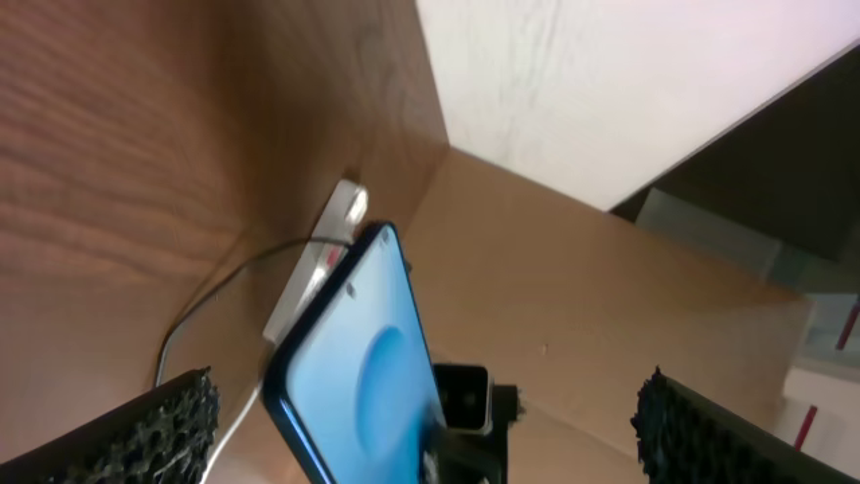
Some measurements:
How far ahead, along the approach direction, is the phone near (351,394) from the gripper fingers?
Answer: ~2 cm.
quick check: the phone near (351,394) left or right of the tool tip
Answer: Left.
